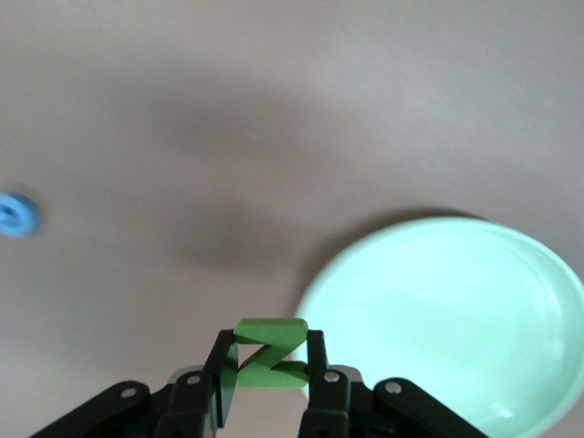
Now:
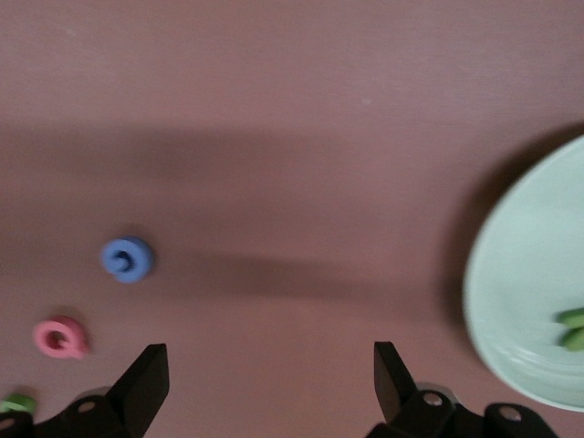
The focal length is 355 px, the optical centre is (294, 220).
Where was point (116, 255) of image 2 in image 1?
[3, 209]
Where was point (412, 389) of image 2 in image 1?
on the gripper
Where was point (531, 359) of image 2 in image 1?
hidden
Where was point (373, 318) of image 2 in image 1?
[226, 324]
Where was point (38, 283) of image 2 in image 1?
out of view
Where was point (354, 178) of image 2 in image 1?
[228, 198]
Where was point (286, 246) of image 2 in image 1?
[159, 242]
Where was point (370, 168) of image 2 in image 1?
[243, 193]
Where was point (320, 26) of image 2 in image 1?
[220, 56]
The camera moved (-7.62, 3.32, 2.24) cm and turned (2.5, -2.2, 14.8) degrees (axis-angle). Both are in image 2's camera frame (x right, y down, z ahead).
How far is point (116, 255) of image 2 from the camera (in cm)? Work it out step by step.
Same point in image 1: (3, 209)
Lens distortion: small
Corrected for the turn = (3, 209) rotated by (-2.5, 2.2, -14.8) degrees = (32, 295)
Shift in x = 32 − 116 = -84 px
Pixels from centre = 32 − 294 = -262 px
Depth = (focal length × move right − pixels from centre × move ahead) ÷ shift = (355 × (-7.62) − (-262) × 2.24) ÷ (-84) = (-2705.1 − (-586.88)) ÷ (-84) = -2118.22 ÷ (-84) = 25.2 cm
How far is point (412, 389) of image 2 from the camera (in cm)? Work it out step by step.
Same point in image 1: it moves with the camera, so can't triangulate
Estimated depth ≈ 11.3 cm
